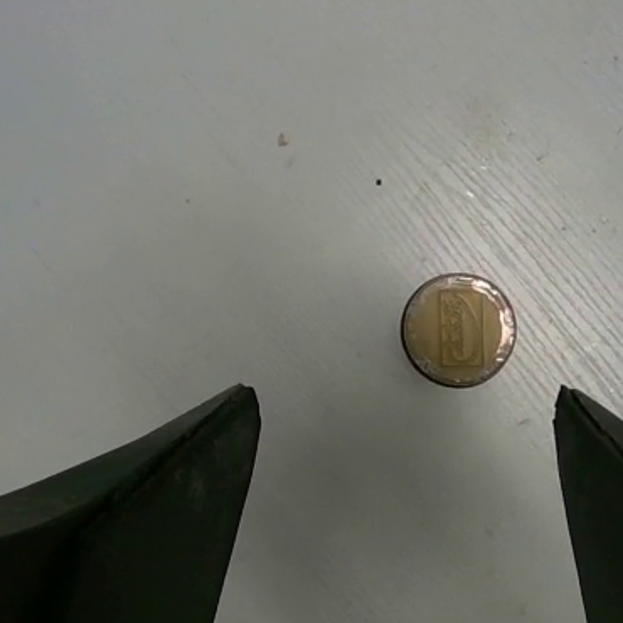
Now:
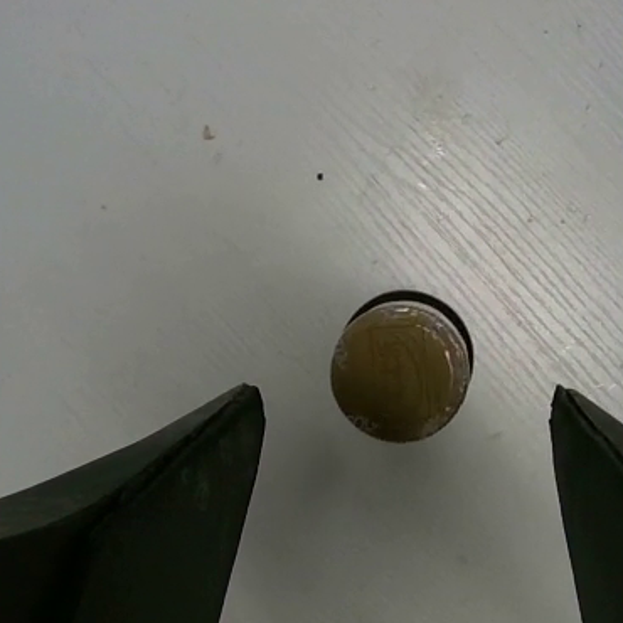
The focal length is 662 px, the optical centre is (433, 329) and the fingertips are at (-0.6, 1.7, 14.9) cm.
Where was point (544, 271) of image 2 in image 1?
[575, 275]
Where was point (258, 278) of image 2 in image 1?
[319, 270]
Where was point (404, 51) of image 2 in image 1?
[459, 75]
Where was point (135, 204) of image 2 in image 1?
[214, 200]
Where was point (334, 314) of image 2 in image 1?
[386, 304]
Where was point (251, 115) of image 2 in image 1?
[321, 125]
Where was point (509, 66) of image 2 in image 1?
[551, 92]
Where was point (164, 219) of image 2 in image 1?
[239, 215]
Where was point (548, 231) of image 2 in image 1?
[579, 239]
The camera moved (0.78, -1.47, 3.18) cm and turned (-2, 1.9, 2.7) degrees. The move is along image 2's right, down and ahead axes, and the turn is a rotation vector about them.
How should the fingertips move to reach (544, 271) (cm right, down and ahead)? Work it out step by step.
Same point in image 1: (575, 275)
Lens distortion: small
Corrected for the turn = (575, 275) rotated by (2, -1.9, -2.7) degrees = (549, 246)
Shift in y = 246 - 271 = -25 px
Pixels from centre = 246 - 329 = -83 px
Depth = (focal length · move down - pixels from centre · move ahead) / shift = (662 · (-1.47) - (-83) · 3.18) / (-25) = (-973.14 - (-263.94)) / (-25) = -709.2 / (-25) = 28.4 cm
Right of the camera = (x - centre x) · depth / focal length = (544 - 433) · 28.4 / 662 = 4.8 cm
Down from the camera = (y - centre y) · depth / focal length = (271 - 329) · 28.4 / 662 = -2.5 cm
Offset = (right, down, depth) - fingertips = (4.8, -2.5, 28.4) - (-0.6, 1.7, 14.9) = (5.4, -4.2, 13.5) cm
Between the fingers? no
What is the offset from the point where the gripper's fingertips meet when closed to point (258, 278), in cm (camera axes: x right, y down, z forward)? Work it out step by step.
Same point in image 1: (319, 270)
Lens distortion: small
Corrected for the turn = (319, 270) rotated by (2, -1.9, -2.7) degrees = (293, 252)
Shift in x = 293 - 258 = 35 px
Pixels from centre = 293 - 433 = -140 px
Depth = (focal length · move right - pixels from centre · move ahead) / shift = (662 · 0.78 - (-140) · 3.18) / 35 = (516.36 - (-445.2)) / 35 = 961.56 / 35 = 27.5 cm
Right of the camera = (x - centre x) · depth / focal length = (258 - 433) · 27.5 / 662 = -7.3 cm
Down from the camera = (y - centre y) · depth / focal length = (278 - 329) · 27.5 / 662 = -2.1 cm
Offset = (right, down, depth) - fingertips = (-7.3, -2.1, 27.5) - (-0.6, 1.7, 14.9) = (-6.7, -3.8, 12.6) cm
Between the fingers? no
